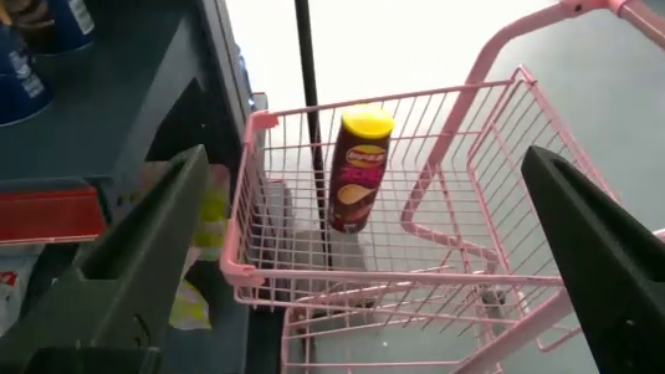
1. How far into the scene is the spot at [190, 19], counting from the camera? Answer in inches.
16.4 in
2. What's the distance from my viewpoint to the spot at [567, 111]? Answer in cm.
168.1 cm
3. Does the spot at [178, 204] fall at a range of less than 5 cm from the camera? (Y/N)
N
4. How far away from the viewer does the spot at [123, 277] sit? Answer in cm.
7.6 cm
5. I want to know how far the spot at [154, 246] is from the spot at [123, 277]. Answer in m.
0.011 m
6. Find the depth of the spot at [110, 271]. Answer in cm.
8.1 cm
